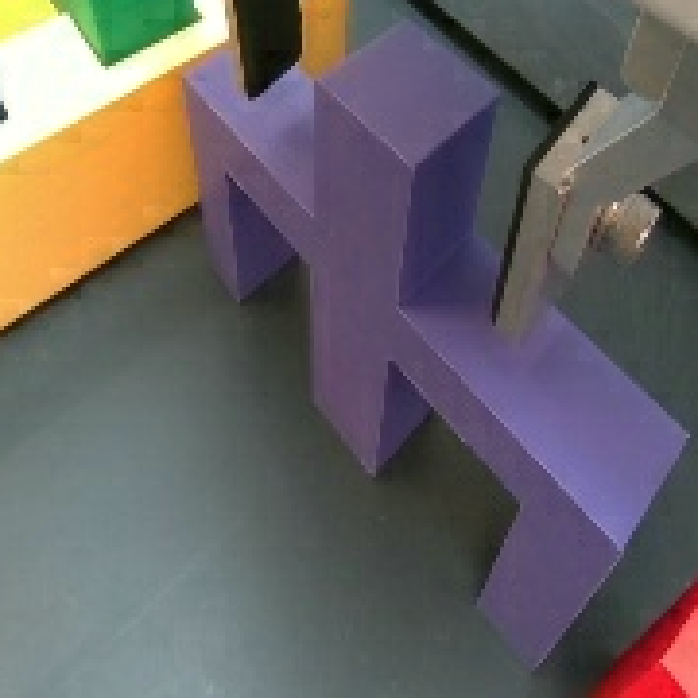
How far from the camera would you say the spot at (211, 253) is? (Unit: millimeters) 232 mm.
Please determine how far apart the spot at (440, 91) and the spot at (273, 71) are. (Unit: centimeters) 6.1 cm.
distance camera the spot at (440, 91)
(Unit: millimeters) 132 mm.
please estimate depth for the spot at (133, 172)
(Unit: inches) 8.6 in.
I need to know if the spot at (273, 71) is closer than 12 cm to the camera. No.
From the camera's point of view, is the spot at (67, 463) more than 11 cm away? Yes.
